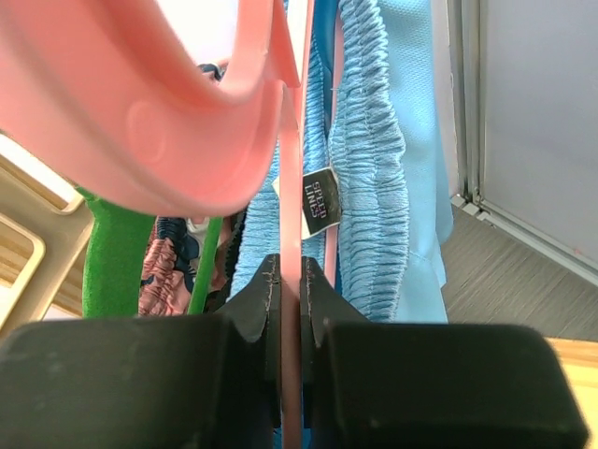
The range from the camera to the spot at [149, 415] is 3.3 centimetres.
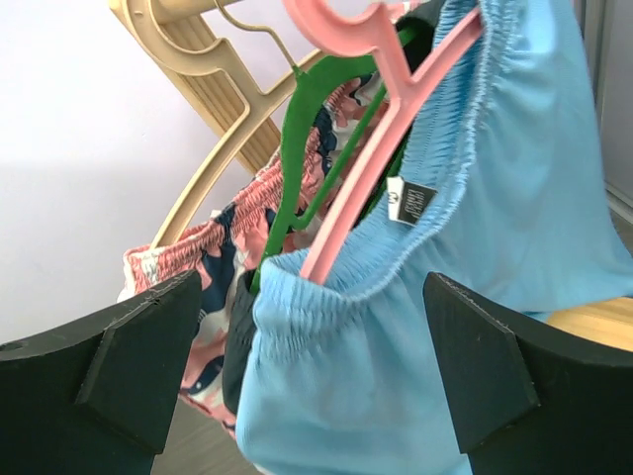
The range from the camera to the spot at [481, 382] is 10.0 centimetres.
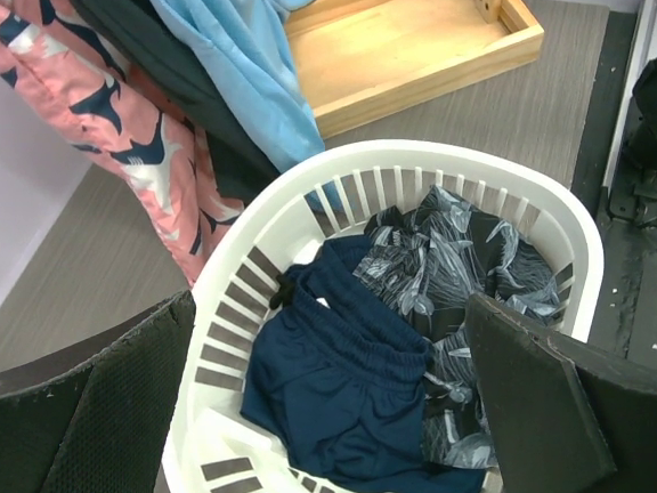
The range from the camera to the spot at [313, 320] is 47.8 centimetres.
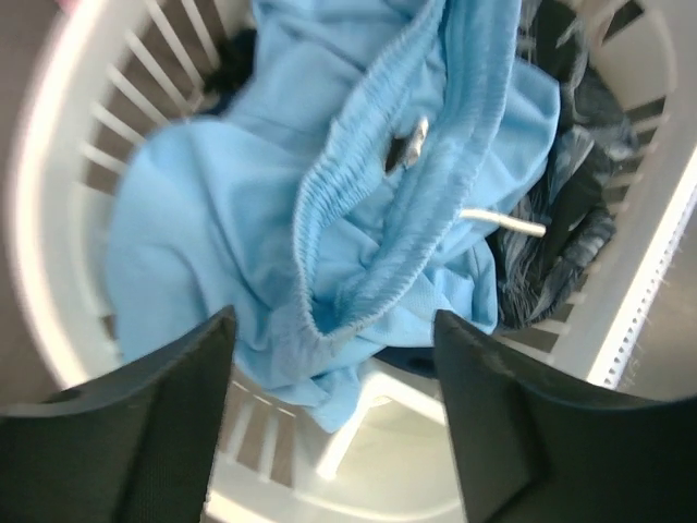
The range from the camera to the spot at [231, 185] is 23.6 centimetres.
